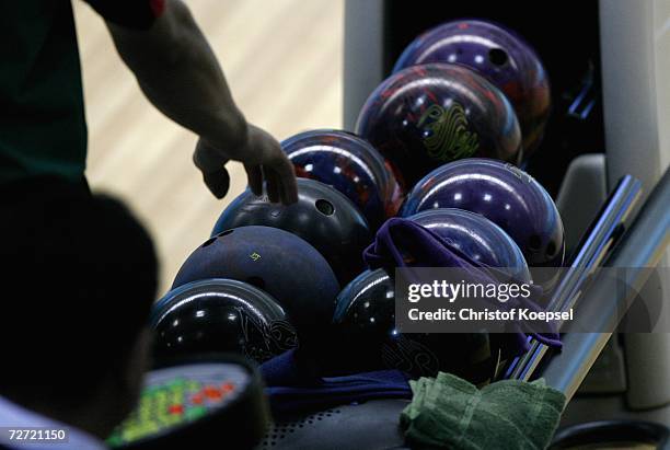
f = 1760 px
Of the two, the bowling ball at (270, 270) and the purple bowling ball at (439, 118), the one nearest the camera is the bowling ball.
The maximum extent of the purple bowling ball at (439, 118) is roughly 0.7 feet.
